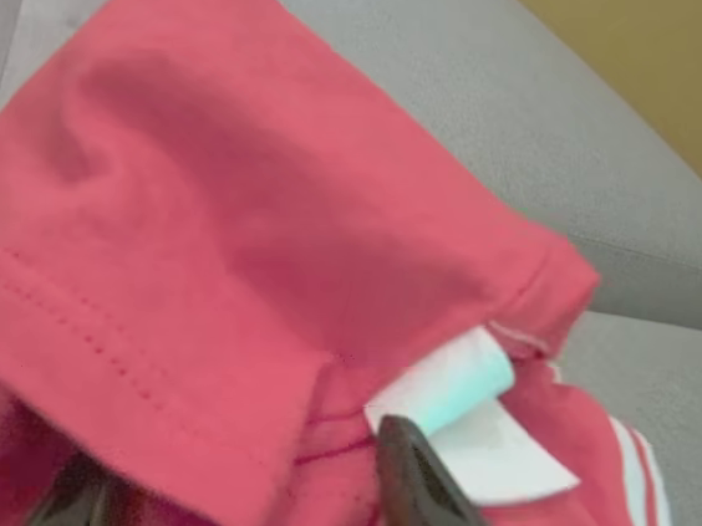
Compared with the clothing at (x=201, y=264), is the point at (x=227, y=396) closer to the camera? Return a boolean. True
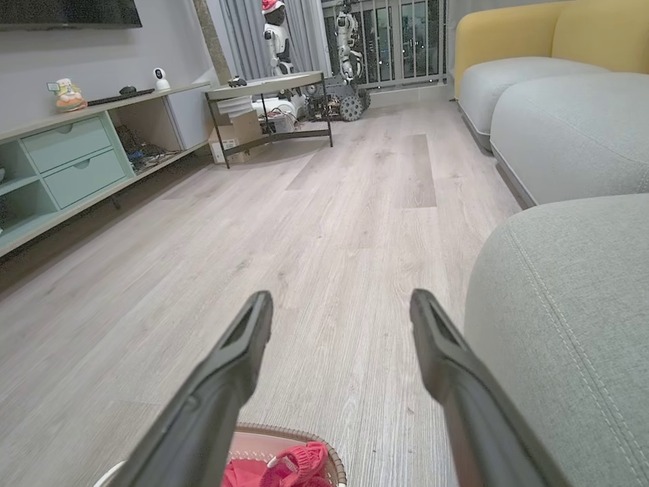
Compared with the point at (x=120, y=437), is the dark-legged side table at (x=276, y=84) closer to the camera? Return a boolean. False
